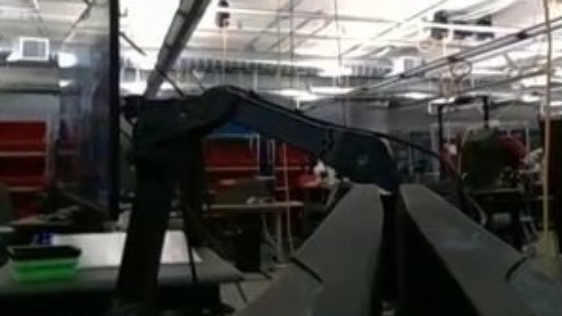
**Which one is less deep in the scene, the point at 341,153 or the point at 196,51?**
the point at 341,153

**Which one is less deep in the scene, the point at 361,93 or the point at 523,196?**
the point at 523,196

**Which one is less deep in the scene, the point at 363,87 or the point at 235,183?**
the point at 235,183

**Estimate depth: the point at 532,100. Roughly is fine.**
442 cm

